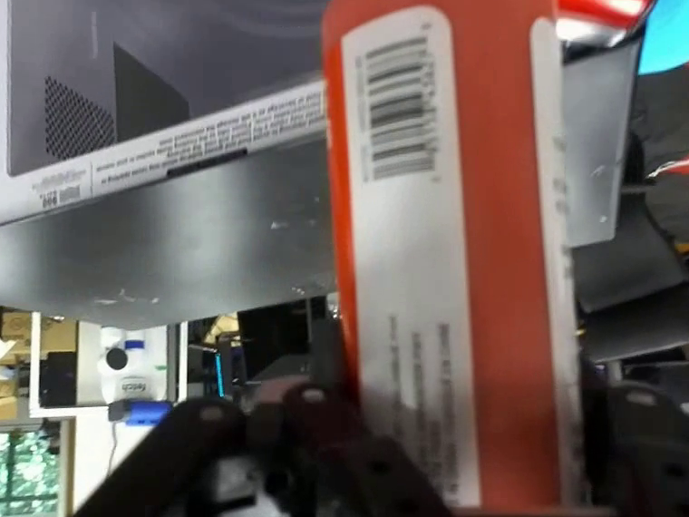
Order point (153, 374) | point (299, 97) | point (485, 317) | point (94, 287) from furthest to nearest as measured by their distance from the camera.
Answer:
point (153, 374) > point (94, 287) > point (299, 97) > point (485, 317)

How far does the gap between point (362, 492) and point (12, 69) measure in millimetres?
390

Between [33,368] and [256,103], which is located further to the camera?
[33,368]

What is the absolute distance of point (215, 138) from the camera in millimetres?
344

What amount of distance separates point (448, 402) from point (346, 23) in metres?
0.073

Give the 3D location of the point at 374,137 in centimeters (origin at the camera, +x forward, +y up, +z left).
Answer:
(12.3, 2.2, -0.5)

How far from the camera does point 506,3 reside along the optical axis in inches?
4.76

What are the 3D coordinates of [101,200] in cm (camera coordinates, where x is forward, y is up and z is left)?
(36.9, 3.2, 13.6)

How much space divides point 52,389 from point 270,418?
3.722 metres

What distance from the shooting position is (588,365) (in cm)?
14.3

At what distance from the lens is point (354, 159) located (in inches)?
4.95

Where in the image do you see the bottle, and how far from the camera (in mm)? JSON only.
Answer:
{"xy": [455, 244], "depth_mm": 117}

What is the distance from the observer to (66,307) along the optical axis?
23.49 inches

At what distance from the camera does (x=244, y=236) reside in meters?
0.464

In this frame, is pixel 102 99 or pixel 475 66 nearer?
pixel 475 66

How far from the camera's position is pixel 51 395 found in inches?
135.57

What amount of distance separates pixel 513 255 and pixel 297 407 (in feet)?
0.155

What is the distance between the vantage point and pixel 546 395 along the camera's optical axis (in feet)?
0.390
